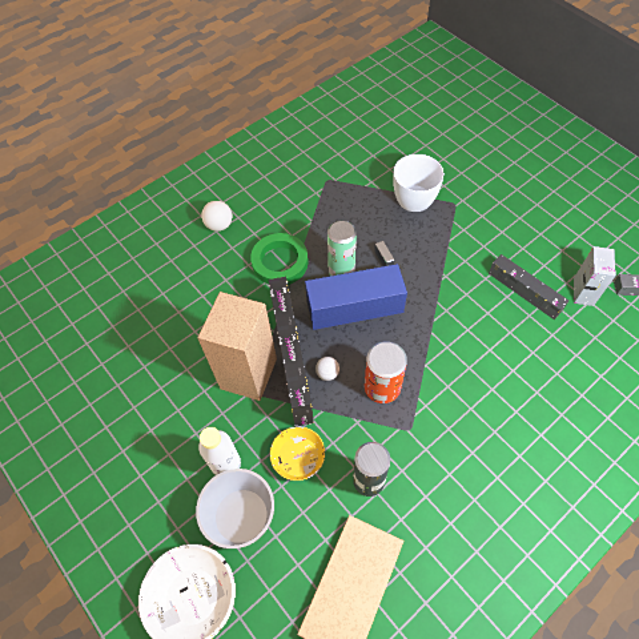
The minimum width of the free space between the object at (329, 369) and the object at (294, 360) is 2.1 cm.
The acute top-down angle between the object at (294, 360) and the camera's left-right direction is 79°.
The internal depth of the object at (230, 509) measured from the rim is 6.3 cm.
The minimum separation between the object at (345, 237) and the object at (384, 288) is 2.7 cm.
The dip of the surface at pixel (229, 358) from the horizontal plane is 90°.
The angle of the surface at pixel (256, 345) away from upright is 0°.
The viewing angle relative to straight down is 29°.
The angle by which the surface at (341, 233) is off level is 2°.
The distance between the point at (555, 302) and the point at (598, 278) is 8.5 cm.
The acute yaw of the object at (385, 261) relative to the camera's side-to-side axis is 67°.
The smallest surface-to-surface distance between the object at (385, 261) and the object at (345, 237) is 5.6 cm.
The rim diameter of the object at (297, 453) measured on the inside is 8.9 cm.
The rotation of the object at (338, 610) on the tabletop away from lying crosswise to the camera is 64°.
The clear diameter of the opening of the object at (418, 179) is 10.0 cm.
